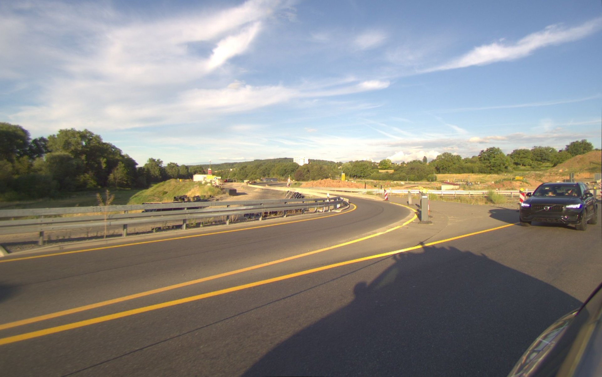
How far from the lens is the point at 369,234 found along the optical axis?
32.9 ft

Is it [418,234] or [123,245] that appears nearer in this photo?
[123,245]

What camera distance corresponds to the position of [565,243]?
8.44 m

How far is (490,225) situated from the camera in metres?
12.5

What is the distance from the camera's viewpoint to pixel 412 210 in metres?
21.2

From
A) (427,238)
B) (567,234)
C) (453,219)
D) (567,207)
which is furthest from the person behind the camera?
(453,219)

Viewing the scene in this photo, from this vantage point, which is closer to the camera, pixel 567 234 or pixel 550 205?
pixel 567 234

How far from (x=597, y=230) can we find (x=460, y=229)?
4.51m

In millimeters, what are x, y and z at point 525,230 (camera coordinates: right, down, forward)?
(8028, 1536, 10937)

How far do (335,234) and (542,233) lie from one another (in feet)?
22.3

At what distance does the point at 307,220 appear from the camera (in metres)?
14.3

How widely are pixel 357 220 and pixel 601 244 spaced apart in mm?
8329

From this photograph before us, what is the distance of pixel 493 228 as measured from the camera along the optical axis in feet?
37.8

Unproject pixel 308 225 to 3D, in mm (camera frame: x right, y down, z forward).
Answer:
(446, 1560, 12546)

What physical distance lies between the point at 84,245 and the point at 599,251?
41.0ft

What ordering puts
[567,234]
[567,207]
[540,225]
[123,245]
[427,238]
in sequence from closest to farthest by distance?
[123,245] → [427,238] → [567,234] → [567,207] → [540,225]

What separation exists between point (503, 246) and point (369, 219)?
7594mm

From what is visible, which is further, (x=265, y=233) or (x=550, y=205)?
(x=550, y=205)

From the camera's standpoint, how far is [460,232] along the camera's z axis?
418 inches

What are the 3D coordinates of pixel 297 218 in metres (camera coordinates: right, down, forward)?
(0.00, 1.55, 15.09)

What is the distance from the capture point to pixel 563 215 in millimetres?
11142

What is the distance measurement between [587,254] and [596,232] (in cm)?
516

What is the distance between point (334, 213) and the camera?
19080 mm
